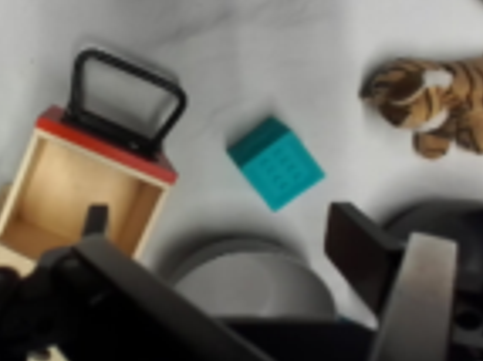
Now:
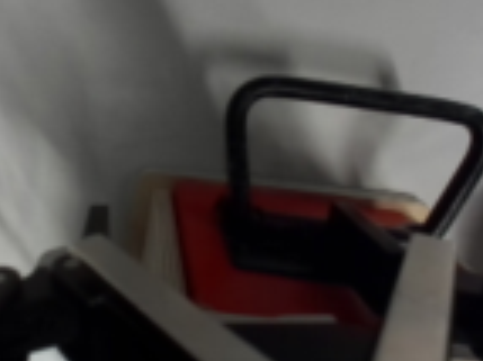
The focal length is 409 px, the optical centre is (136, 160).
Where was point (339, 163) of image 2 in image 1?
hidden
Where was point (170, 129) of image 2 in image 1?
hidden
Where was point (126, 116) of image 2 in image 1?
out of view
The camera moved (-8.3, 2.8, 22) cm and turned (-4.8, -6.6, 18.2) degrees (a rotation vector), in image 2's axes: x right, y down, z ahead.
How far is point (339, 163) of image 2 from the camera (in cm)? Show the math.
Match in image 1: hidden, so can't triangulate
Depth by eye ~ 21.0 cm
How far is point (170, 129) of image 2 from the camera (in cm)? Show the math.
Match in image 1: hidden, so can't triangulate
Depth by eye ~ 20.2 cm
